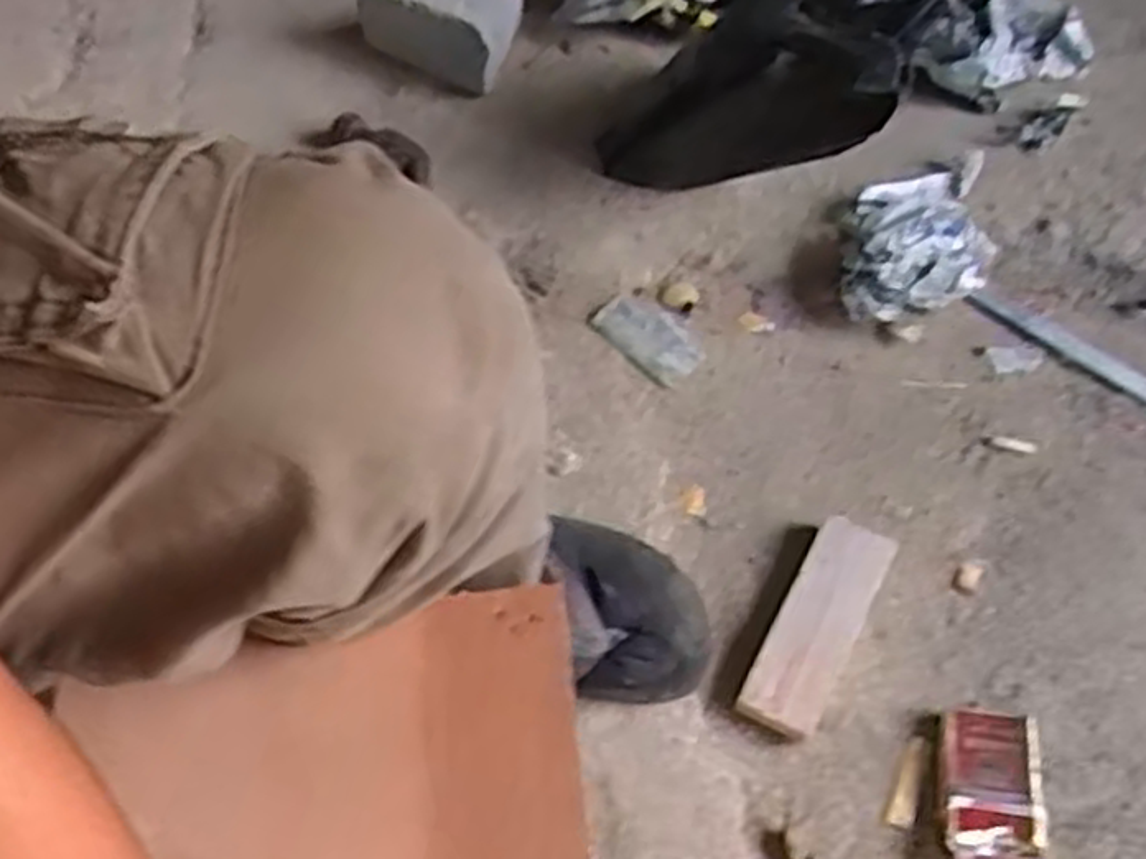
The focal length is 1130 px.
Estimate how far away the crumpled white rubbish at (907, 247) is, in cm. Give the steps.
Endpoints: (841, 249), (997, 249)
Real size ≈ 12.5 cm
Size in pixels = 997 - 841 = 156 px
Distance from the camera = focal length * real size / size in pixels = 1130 * 12.5 / 156 = 90.5 cm
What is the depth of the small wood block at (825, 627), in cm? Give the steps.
Endpoints: (864, 527), (770, 730)
Real size ≈ 14.5 cm
Size in pixels = sqrt((864 - 770)^2 + (730 - 527)^2) = 224 px
Distance from the camera = focal length * real size / size in pixels = 1130 * 14.5 / 224 = 73.1 cm
